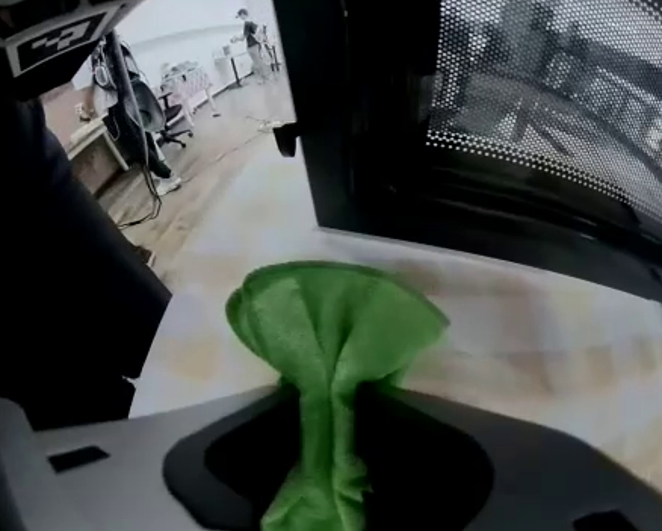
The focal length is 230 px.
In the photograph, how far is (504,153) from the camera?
10.2 cm

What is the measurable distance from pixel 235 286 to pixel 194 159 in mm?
2756

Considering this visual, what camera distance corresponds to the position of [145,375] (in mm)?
132

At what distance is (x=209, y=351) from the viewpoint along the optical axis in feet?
0.462

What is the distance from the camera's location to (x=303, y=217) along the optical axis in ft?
0.689

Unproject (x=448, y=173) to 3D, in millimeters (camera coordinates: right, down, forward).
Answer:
(68, -54, 120)

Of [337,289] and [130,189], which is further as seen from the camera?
[130,189]

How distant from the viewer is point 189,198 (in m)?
1.745

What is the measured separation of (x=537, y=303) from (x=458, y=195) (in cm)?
10.6

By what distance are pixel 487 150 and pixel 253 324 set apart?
15.3cm

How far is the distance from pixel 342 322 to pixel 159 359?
145mm

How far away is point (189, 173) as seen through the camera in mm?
2019

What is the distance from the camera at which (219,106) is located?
3192 millimetres

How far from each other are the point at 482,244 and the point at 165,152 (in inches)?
143.77

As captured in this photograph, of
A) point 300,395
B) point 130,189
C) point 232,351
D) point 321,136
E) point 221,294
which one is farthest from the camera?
point 130,189

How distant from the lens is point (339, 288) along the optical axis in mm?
106

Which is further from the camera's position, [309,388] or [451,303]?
[451,303]

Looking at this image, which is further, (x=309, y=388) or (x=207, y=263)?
(x=207, y=263)

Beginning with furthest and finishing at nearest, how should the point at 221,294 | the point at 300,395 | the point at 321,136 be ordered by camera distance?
the point at 221,294 > the point at 321,136 > the point at 300,395

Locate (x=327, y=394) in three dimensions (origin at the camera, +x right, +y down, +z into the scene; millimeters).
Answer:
(-2, 59, 96)

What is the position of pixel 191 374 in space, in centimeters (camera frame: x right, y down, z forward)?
(-9.5, 7.4, 13.2)

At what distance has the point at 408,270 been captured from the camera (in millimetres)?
165

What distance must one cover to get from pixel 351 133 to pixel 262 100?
3918mm
